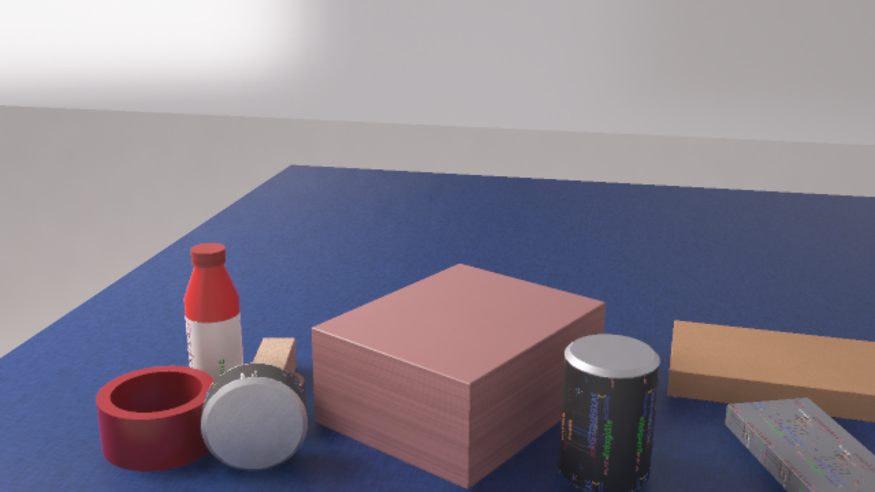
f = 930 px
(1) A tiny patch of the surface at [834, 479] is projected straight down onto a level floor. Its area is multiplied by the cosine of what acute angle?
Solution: 0 degrees.
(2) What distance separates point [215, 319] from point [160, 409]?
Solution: 10 cm.
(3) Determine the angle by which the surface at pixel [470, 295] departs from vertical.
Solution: 90 degrees.
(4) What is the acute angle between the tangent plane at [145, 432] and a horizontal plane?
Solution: 90 degrees.
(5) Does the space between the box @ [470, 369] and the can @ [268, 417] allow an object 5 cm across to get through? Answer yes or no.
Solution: No.
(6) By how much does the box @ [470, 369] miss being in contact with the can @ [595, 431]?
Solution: 4 cm.
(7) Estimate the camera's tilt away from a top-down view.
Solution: 71 degrees.
